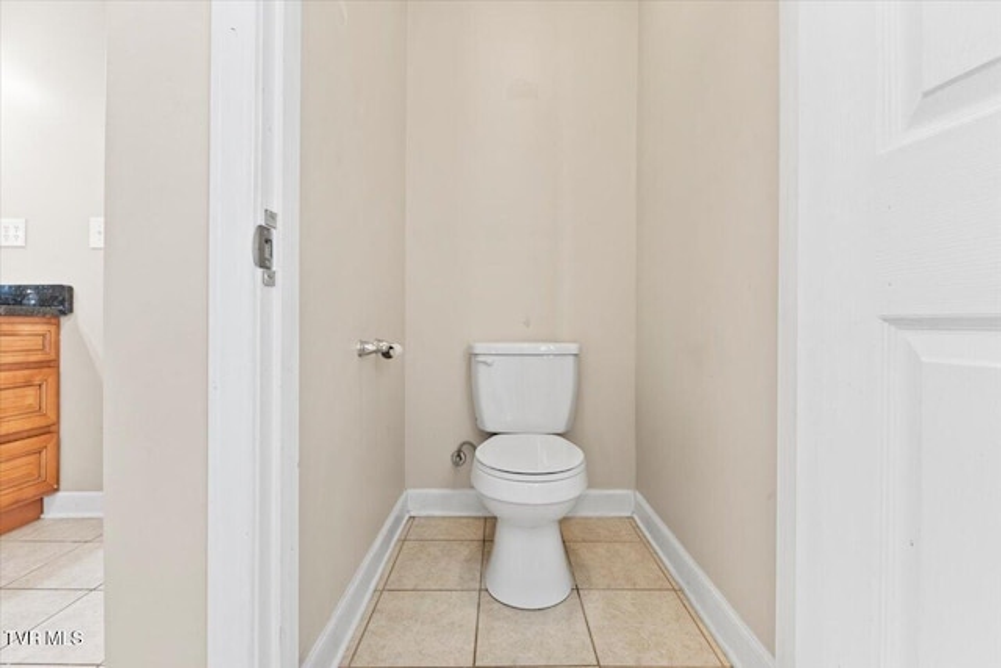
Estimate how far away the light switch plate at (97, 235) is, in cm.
192.0
